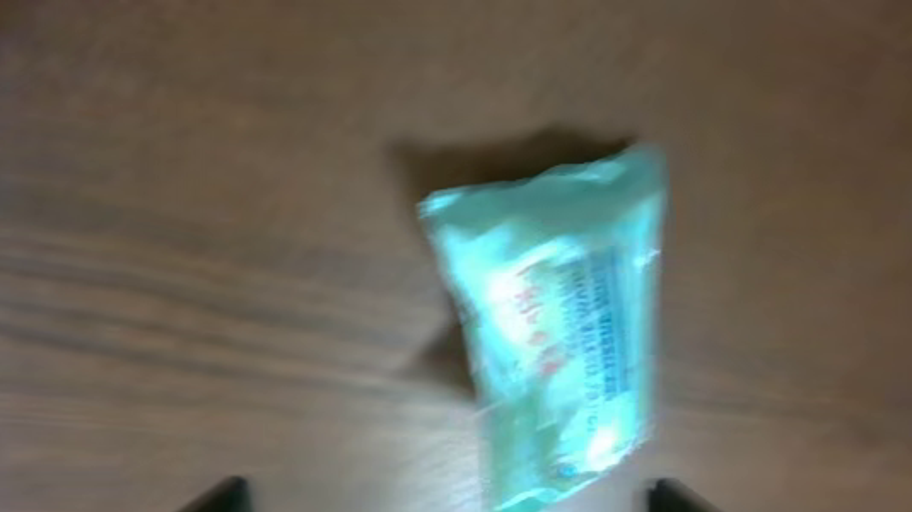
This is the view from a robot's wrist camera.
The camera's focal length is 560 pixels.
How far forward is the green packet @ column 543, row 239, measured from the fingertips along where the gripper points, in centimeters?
9.0 cm
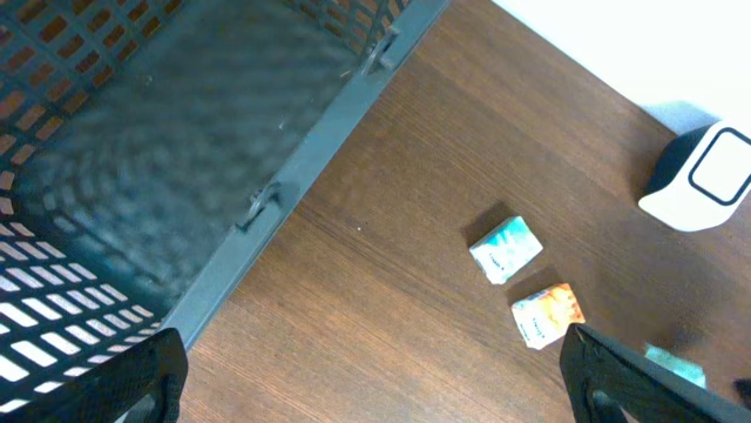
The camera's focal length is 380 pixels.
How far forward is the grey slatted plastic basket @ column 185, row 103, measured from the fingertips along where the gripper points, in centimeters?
36.3 cm
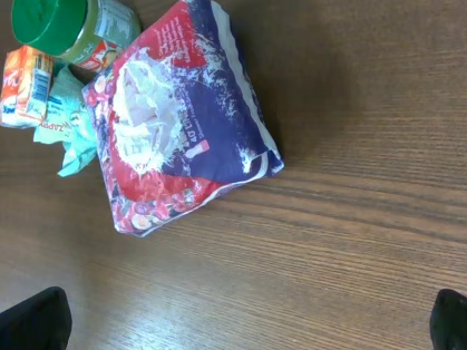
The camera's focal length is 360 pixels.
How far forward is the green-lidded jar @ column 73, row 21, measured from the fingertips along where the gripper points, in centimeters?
22.6 cm
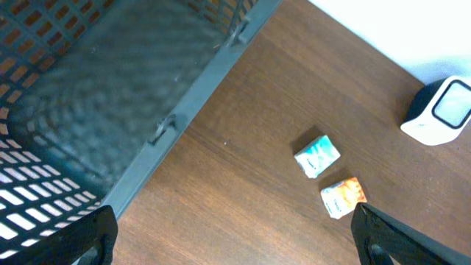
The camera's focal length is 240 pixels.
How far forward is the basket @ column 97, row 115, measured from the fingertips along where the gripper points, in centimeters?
30.6 cm
